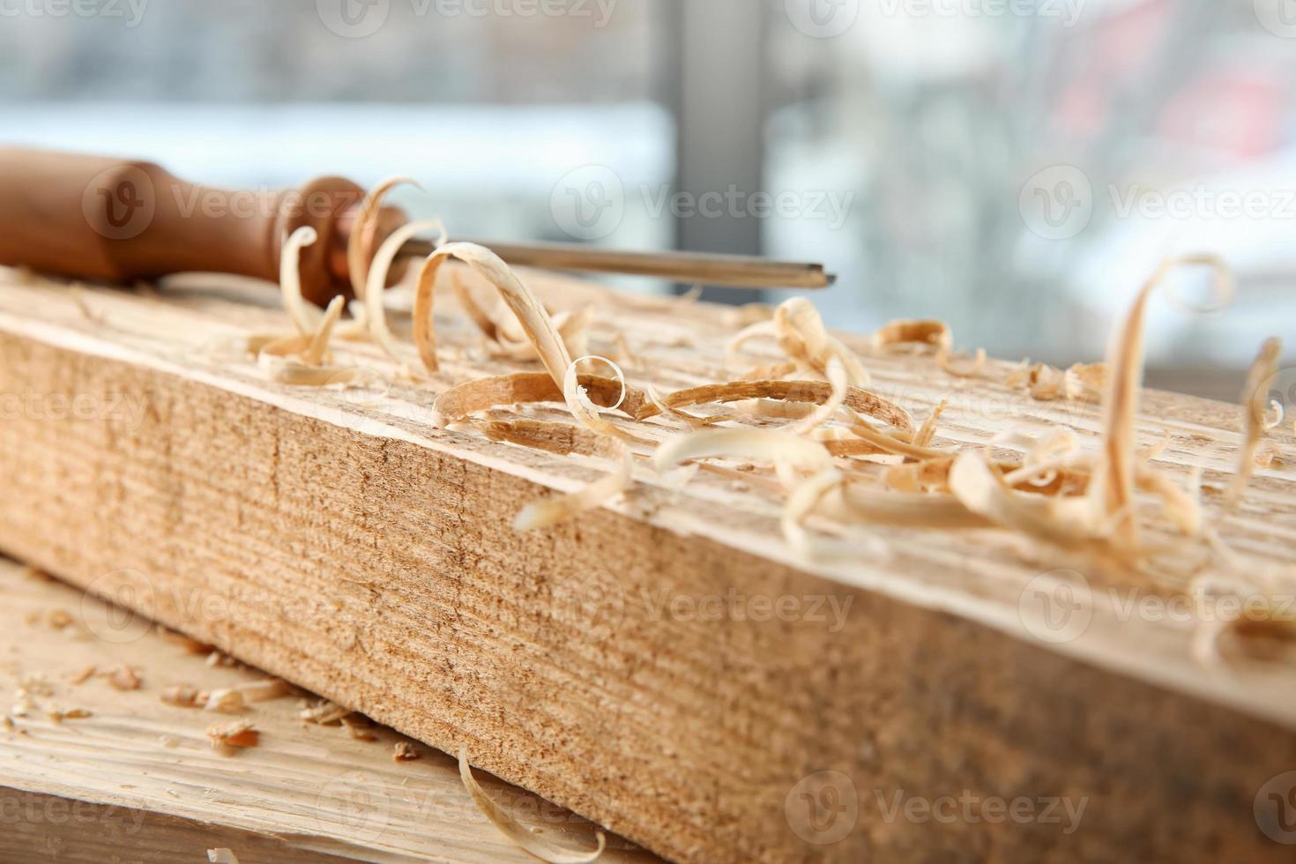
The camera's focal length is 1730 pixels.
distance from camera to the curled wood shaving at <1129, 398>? 25.6 centimetres
